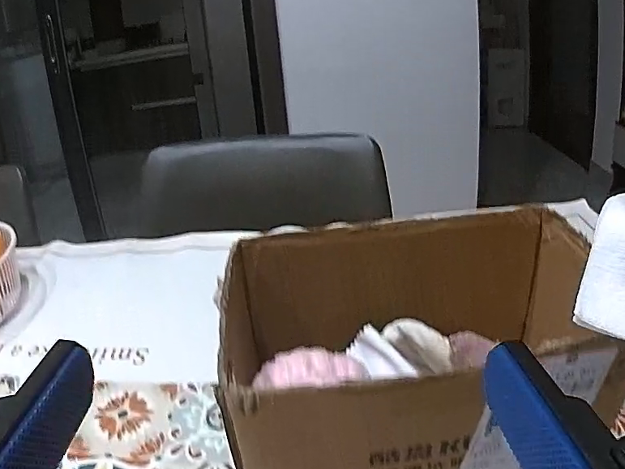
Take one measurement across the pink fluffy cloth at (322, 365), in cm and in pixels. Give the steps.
Real size ≈ 6.1 cm
Edges: (259, 371), (360, 363)
Size in the image = √((360 − 259)² + (371 − 363)²) = 101 px
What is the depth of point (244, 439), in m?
0.219
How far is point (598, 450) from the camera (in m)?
0.068
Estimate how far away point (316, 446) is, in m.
0.223
